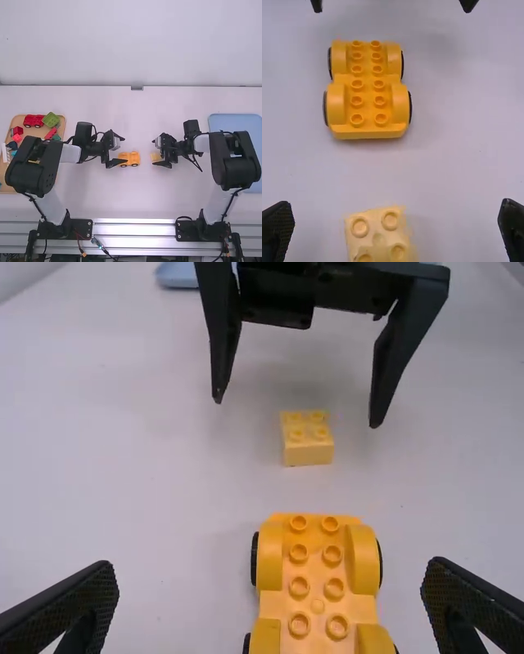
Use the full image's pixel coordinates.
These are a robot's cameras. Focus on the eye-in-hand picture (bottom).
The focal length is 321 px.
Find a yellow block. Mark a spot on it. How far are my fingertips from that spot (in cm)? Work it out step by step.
Where the fingertips would meet: at (270, 577), depth ≈ 9.5 cm
Yellow block: at (308, 439), depth ≈ 20.7 cm
Ahead = object depth - fingertip depth = 20.7 - 9.5 = 11.2 cm
Right of the fingertips ≈ 2.5 cm
Down from the fingertips ≈ -4.8 cm
Distance = sqrt(ahead^2 + right^2 + down^2) = sqrt(11.2^2 + 2.5^2 + (-4.8)^2) = 12.4 cm
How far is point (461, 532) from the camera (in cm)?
18.4
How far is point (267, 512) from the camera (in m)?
0.195
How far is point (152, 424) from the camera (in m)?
0.248
